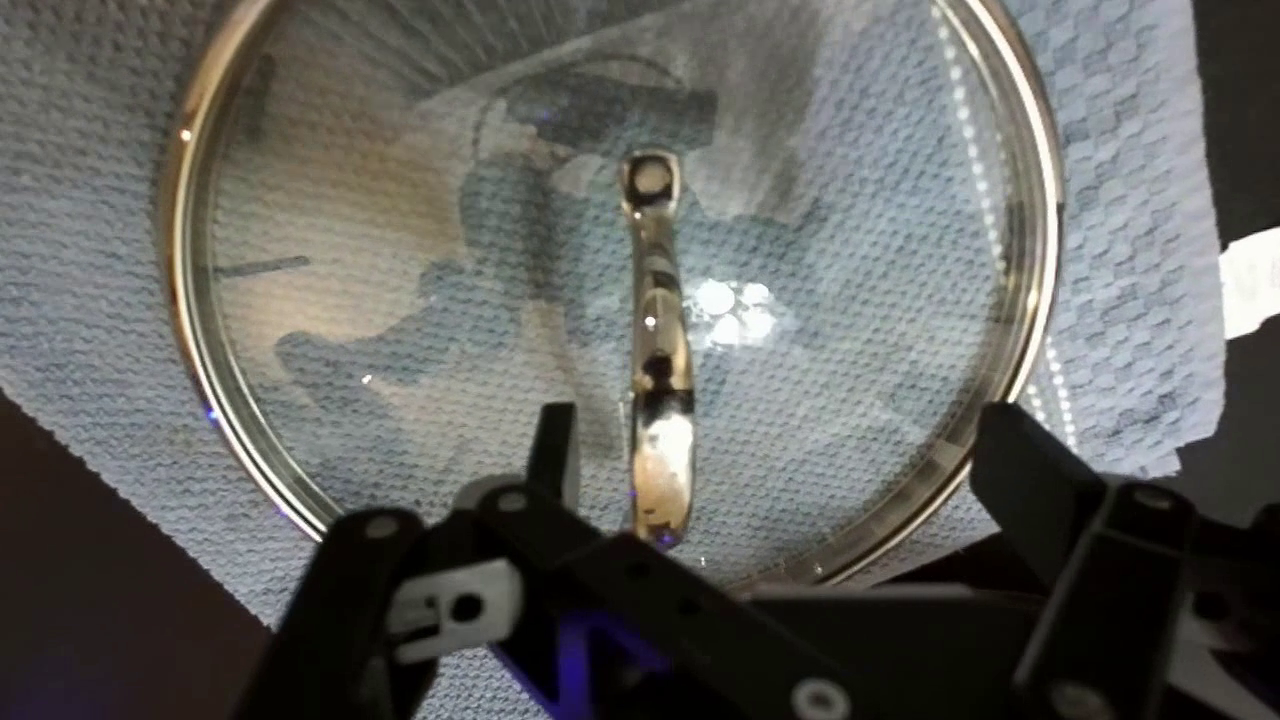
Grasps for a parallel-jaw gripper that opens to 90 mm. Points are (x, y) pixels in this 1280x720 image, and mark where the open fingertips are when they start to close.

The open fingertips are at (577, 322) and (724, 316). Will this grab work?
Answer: Yes

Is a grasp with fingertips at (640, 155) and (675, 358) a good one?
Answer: No

